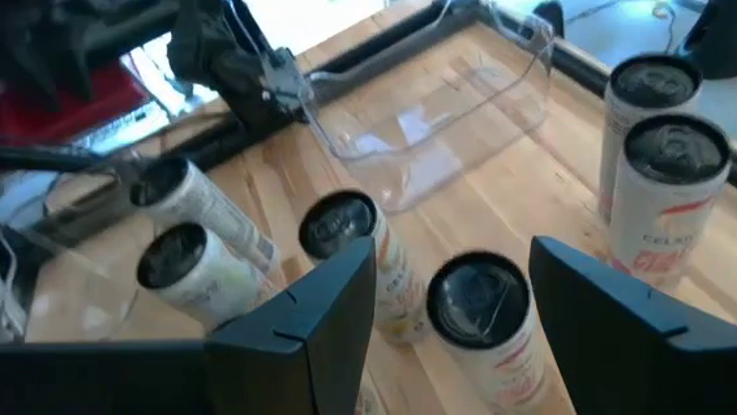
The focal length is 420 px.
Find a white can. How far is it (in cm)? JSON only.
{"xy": [174, 192], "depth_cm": 34.3}
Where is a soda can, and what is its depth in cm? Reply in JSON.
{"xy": [346, 217], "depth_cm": 27.8}
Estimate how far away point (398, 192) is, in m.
0.48
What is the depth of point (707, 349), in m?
0.05
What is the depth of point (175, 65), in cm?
51.4
